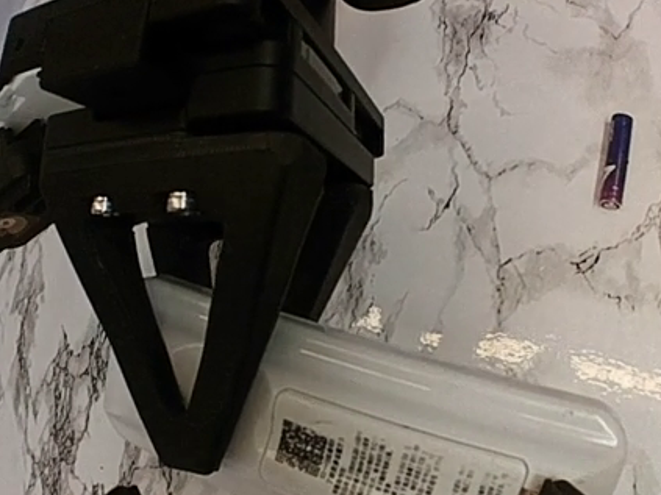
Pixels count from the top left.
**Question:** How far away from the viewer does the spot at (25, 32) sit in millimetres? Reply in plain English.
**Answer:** Maybe 94 millimeters.

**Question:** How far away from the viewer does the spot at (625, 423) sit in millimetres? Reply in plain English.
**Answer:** Maybe 184 millimeters.

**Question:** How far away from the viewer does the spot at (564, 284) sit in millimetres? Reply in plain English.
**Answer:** Maybe 208 millimeters.

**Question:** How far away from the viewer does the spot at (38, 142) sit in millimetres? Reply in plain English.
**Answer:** Maybe 142 millimeters.

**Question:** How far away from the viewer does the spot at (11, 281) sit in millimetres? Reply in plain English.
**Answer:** Maybe 362 millimeters.

